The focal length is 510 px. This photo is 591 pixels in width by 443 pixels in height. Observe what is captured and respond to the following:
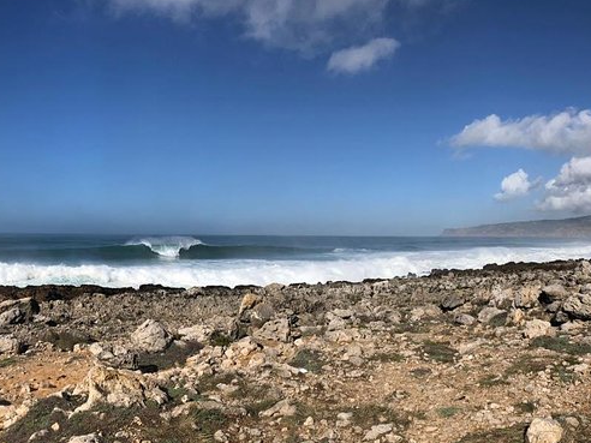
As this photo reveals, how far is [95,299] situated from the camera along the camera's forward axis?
62.8 feet

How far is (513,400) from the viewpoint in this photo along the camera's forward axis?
6292mm

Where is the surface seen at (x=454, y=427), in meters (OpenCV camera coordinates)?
(1.82, 2.36, 5.78)

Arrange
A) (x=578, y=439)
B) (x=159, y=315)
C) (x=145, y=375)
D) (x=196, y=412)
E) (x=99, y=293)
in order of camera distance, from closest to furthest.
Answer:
(x=578, y=439) → (x=196, y=412) → (x=145, y=375) → (x=159, y=315) → (x=99, y=293)

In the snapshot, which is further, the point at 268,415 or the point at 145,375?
the point at 145,375

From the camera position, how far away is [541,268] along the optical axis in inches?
1119

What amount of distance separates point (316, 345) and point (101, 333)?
21.5 ft

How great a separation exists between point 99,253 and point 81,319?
3985 cm

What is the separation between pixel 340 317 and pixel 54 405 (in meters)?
7.43

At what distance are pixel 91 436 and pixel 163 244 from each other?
70.6 metres

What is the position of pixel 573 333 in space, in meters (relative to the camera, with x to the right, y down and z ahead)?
(4.86, 1.96, 8.88)

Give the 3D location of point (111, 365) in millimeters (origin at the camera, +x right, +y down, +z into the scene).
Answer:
(-3379, 2648, 9273)

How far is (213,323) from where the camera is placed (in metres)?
13.4

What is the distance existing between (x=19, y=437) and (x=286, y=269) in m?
29.5

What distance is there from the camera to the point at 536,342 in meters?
8.59

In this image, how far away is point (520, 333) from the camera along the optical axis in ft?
30.3

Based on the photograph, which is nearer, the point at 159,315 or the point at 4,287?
the point at 159,315

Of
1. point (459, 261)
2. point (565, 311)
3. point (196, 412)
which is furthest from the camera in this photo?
point (459, 261)

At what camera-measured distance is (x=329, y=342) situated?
32.9 feet

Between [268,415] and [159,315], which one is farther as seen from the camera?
[159,315]

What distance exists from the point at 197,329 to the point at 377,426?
21.7ft

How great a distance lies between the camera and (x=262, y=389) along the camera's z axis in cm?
726

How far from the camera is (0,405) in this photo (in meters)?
7.53
